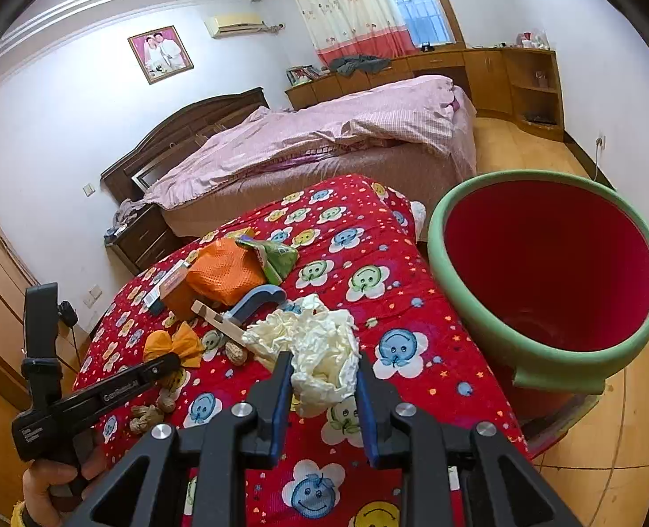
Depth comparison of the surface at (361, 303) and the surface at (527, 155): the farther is the surface at (527, 155).
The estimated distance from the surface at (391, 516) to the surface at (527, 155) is 212.6 cm.
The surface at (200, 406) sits 18.6 cm from the camera.
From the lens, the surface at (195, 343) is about 23.8 cm away.
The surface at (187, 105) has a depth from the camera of 204.2 cm.
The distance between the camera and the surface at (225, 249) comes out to 28.2 cm.
